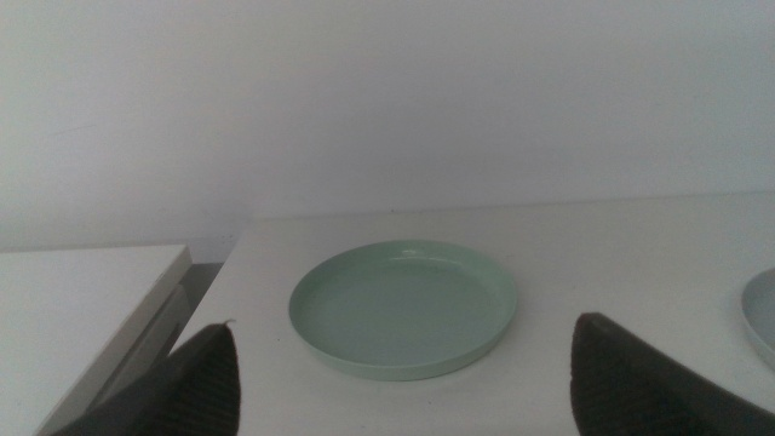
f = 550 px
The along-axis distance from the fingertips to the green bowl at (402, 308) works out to 29.5 centimetres.
